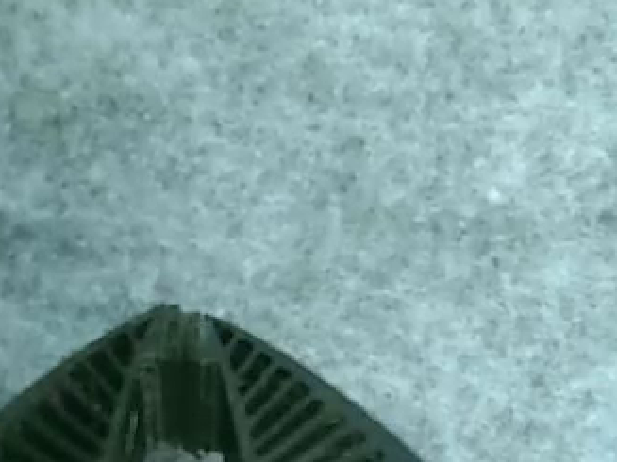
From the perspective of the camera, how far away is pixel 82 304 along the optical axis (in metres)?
0.124

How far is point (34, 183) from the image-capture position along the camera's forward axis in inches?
4.80

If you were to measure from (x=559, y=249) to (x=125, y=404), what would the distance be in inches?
2.92

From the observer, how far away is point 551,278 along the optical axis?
0.453 feet

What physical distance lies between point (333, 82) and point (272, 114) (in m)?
0.011

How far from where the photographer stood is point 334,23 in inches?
5.12

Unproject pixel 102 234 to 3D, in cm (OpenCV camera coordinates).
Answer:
(-3.0, 0.1, 12.4)

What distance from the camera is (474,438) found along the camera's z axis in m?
0.136

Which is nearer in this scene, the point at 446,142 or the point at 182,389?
the point at 182,389

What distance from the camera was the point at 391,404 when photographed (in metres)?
0.134

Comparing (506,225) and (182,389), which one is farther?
(506,225)

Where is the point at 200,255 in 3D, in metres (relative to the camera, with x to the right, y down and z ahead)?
(-0.016, 0.004, 0.127)

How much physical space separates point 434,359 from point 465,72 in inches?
1.77

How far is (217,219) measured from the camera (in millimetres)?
127

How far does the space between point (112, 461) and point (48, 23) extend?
65 millimetres

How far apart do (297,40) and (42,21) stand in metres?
0.038

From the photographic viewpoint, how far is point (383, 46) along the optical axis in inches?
5.19

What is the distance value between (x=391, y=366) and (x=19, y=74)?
0.071 m

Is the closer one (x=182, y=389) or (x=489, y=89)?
(x=182, y=389)

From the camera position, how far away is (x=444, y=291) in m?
0.135

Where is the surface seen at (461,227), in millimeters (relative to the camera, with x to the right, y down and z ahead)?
(24, -1, 135)
